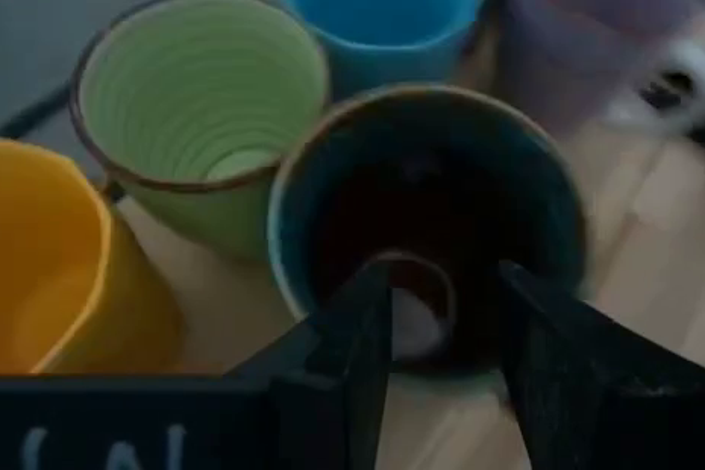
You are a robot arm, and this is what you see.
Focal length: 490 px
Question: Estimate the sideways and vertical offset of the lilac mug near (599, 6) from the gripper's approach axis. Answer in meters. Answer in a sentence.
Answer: The in-plane displacement from the gripper axis to the lilac mug near (599, 6) amounts to 0.083 m right and 0.064 m up.

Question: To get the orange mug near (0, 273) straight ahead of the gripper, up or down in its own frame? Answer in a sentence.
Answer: For pointing at the orange mug near (0, 273), the required vertical shift in the end effector's frame is down.

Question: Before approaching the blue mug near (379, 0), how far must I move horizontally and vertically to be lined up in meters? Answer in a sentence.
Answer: 0.023 m left and 0.066 m up should do it.

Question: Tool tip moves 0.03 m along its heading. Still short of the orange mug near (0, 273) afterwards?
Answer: yes

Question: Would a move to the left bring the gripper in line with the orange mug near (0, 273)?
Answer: yes

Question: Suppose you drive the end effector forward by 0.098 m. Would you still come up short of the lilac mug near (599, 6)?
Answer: yes

